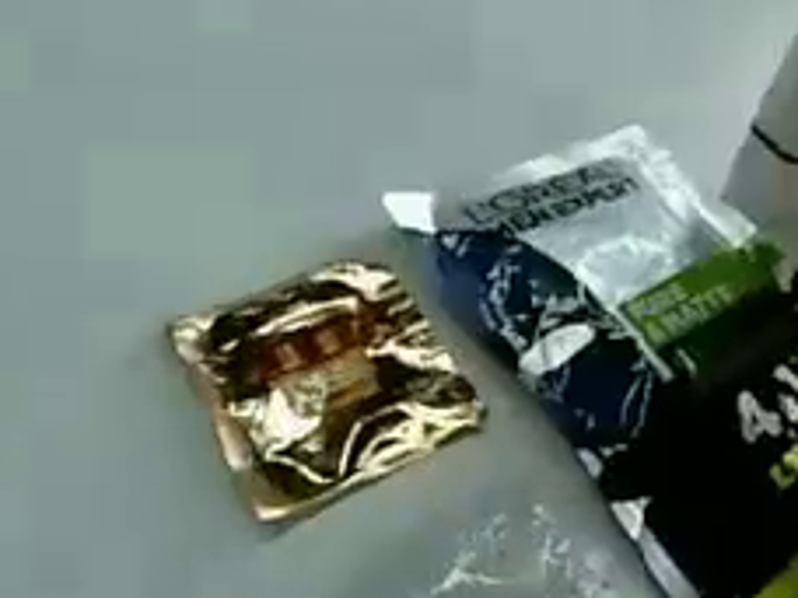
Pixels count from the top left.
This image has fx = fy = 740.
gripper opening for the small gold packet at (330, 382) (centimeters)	6.1
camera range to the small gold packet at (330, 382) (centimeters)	18.2
